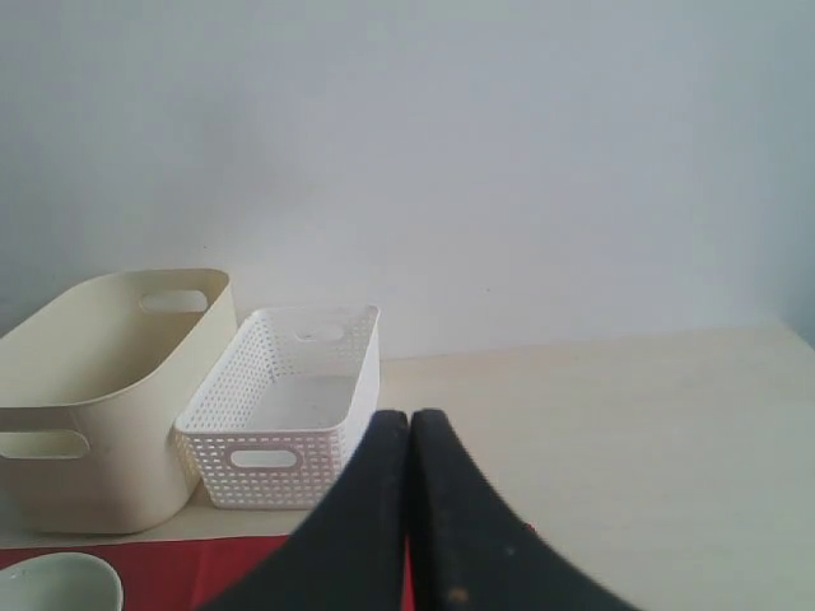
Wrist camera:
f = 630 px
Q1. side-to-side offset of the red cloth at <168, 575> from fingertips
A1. left: 6.9 inches

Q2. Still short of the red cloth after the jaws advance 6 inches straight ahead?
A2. yes

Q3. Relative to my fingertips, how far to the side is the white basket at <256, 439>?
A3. left: 4.5 inches

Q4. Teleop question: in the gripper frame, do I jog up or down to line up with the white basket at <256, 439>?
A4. down

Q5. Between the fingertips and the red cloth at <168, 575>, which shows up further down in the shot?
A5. the red cloth at <168, 575>

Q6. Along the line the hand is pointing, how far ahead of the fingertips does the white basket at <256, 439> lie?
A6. 12.6 inches

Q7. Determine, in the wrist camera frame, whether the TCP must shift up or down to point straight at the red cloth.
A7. down

